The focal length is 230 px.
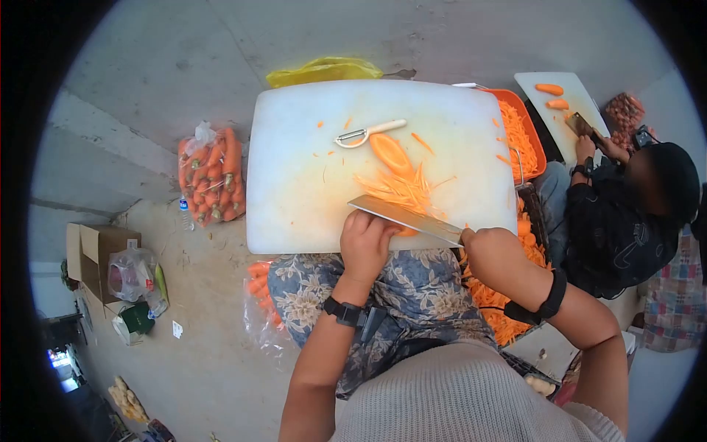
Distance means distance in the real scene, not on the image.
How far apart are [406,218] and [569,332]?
0.322 meters

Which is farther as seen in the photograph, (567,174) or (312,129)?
(567,174)

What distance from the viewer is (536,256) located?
600 mm

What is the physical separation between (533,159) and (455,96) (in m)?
0.369

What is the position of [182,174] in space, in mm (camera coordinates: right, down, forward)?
(-627, -194, 526)

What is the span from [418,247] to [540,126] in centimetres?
65.1

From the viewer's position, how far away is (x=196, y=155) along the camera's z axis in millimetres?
513

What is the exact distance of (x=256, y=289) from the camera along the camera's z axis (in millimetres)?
582

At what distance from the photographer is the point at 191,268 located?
78.0 cm

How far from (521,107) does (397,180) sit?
557 mm

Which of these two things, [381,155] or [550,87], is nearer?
[381,155]

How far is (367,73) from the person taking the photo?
517 millimetres

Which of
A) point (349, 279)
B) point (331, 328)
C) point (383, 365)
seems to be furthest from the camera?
point (383, 365)

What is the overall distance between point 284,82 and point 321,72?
11.3 centimetres

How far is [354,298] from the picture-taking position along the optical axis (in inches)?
13.91

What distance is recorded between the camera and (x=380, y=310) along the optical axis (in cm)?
36.8

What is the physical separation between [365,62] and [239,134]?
0.497 m

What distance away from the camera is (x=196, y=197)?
0.605 meters

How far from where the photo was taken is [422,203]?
15.96 inches

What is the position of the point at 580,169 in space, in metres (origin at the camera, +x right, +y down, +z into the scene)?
(0.635, -0.200, 0.454)

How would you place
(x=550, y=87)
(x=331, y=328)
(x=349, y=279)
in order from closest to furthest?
(x=331, y=328)
(x=349, y=279)
(x=550, y=87)

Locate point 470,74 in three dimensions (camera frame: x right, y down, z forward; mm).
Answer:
(375, -618, 653)

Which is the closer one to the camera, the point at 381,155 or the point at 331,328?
the point at 331,328
